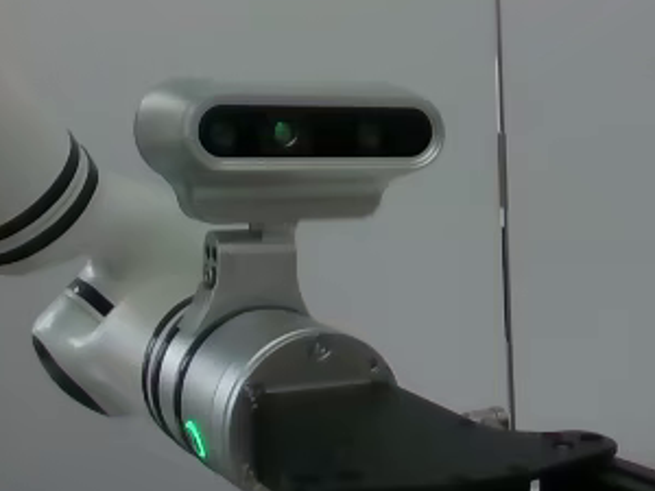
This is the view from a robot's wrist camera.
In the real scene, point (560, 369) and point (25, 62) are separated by 0.371 m, point to point.
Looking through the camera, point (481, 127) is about 0.784 m away.
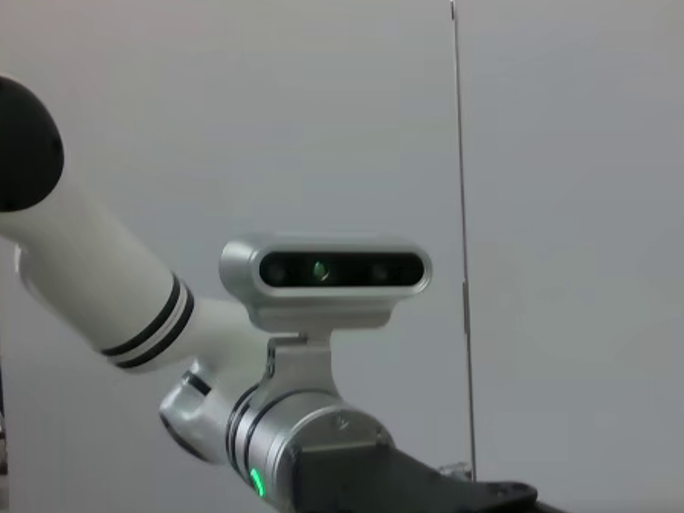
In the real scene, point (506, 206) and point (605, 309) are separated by 0.126 m, point to point.
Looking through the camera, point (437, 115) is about 0.791 m away.
